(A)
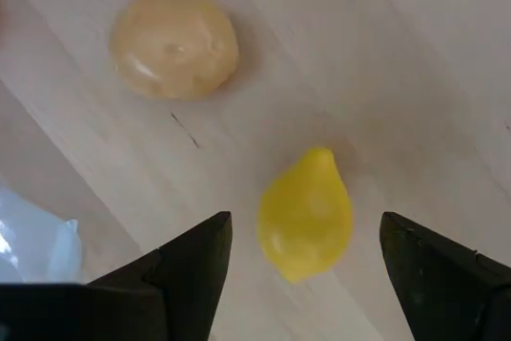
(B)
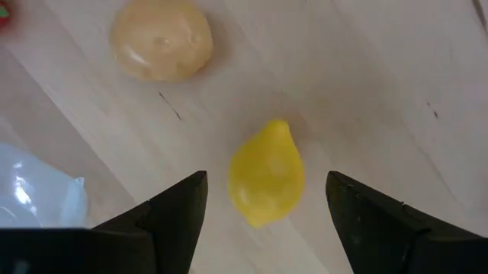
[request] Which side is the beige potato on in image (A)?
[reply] Left.
